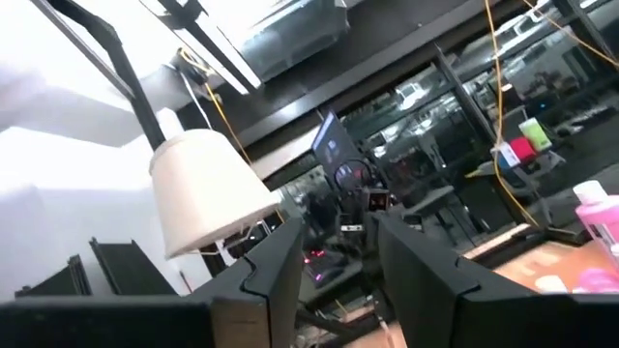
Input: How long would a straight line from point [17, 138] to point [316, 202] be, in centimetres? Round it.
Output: About 297 centimetres apart.
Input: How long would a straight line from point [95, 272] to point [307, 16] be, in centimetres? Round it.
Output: About 306 centimetres apart.
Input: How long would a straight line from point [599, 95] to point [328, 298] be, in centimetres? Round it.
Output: About 392 centimetres apart.
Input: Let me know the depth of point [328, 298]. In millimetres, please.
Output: Its depth is about 1055 millimetres.
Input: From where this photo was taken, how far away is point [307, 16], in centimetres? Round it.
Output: 319 centimetres, roughly.
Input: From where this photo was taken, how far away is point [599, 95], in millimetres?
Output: Roughly 3292 millimetres from the viewpoint.
